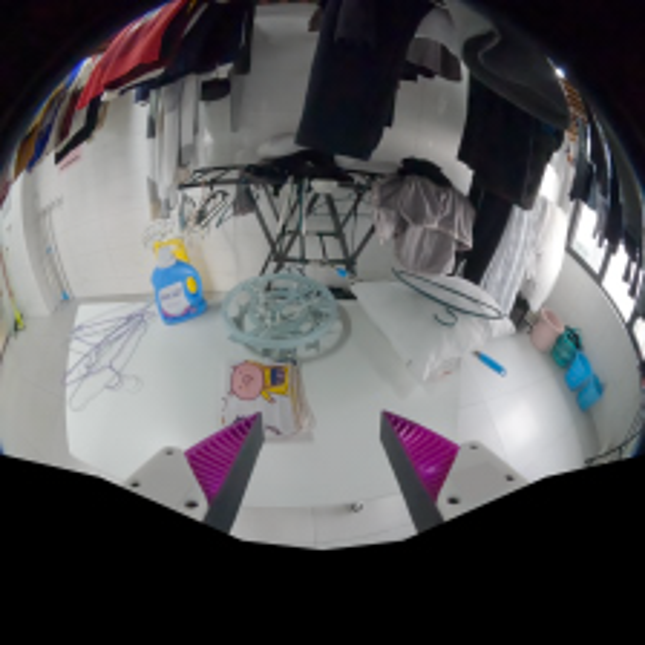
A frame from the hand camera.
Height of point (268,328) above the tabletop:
0.04 m
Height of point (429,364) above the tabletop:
0.08 m
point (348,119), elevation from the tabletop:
0.54 m
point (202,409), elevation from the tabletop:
0.00 m
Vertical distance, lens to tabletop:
0.49 m
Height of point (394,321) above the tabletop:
0.10 m
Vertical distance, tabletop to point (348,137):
0.51 m
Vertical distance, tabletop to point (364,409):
0.00 m
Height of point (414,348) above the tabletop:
0.09 m
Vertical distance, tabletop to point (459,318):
0.15 m
